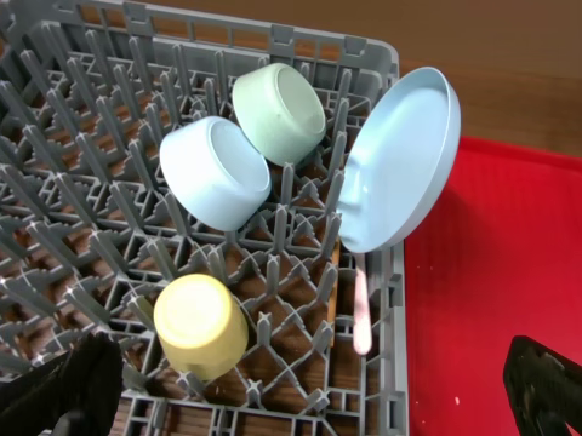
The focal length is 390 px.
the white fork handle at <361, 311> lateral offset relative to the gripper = right: 5 centimetres
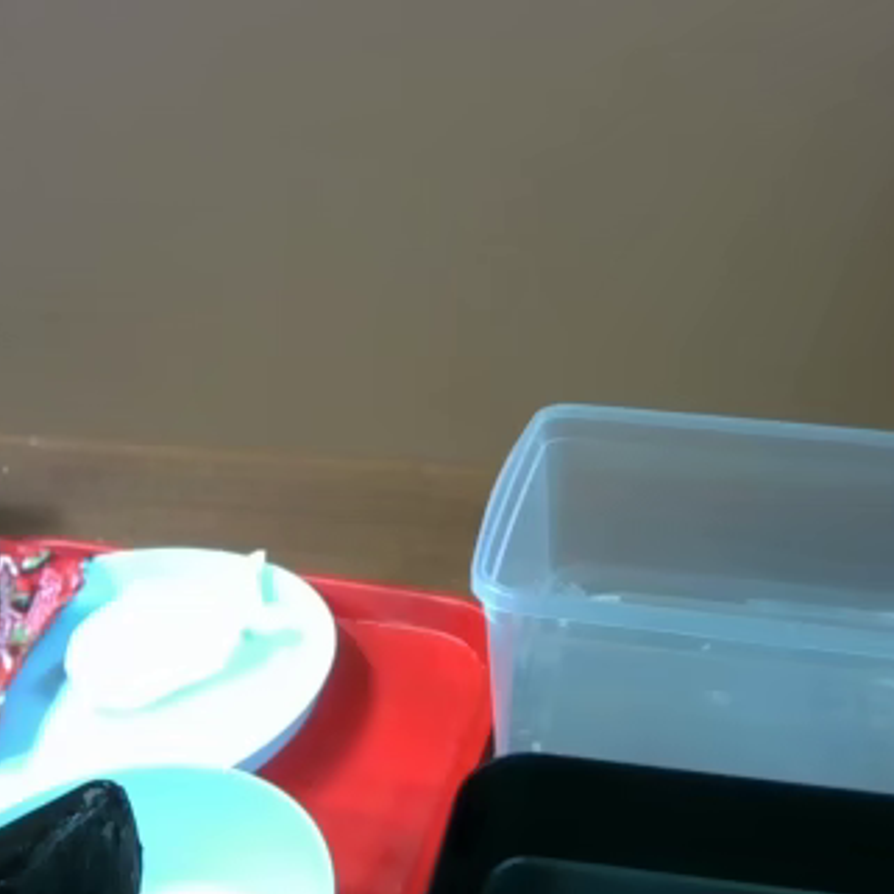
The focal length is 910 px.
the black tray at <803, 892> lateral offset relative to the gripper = right: 8 centimetres
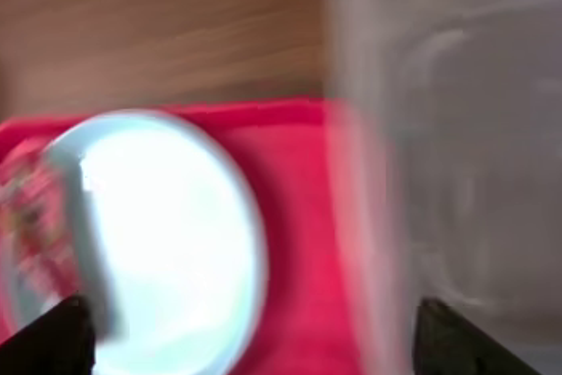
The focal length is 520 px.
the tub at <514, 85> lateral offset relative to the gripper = right: 14 centimetres
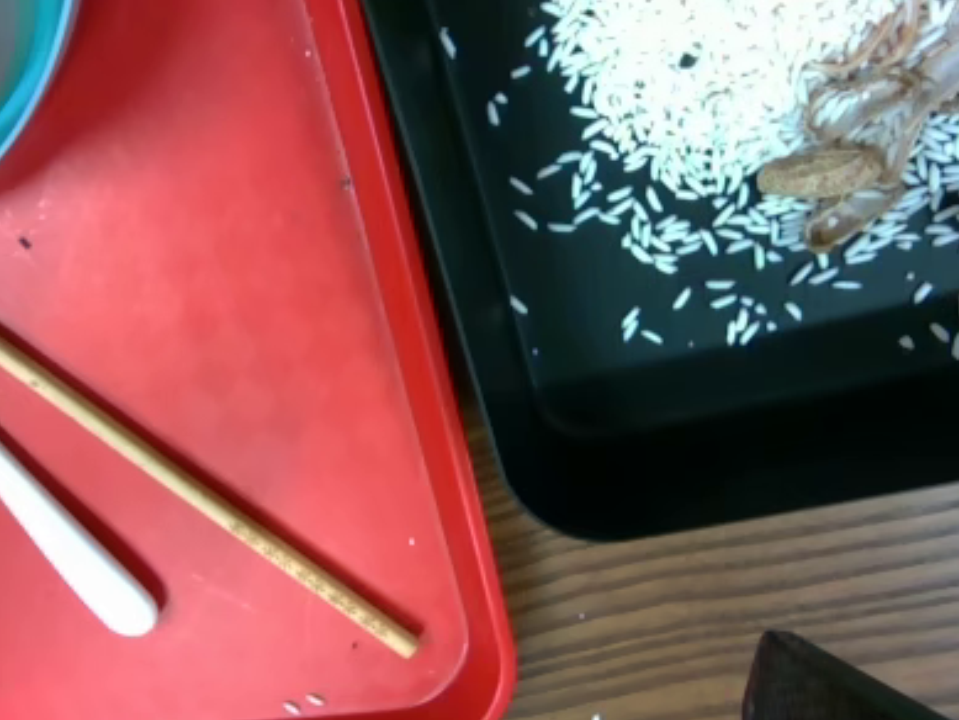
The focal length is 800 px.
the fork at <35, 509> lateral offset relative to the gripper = left: 11 centimetres
